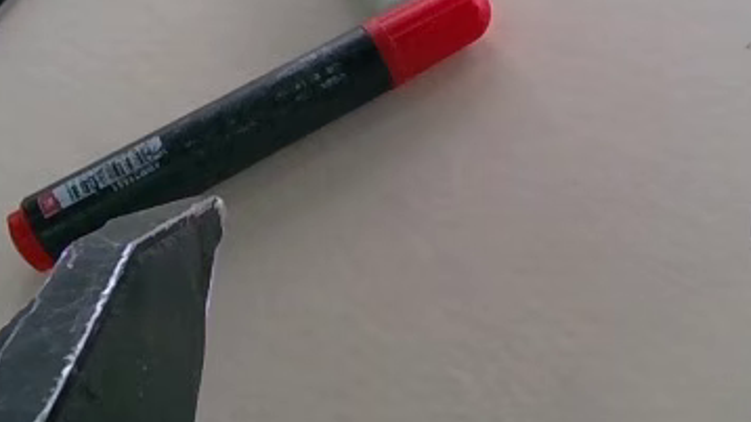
Edge to edge, how wide is the marker near column 208, row 145? Answer in millimetres.
I'd say 17 mm.

Length of the marker near column 208, row 145? Answer in millimetres.
Around 122 mm long.

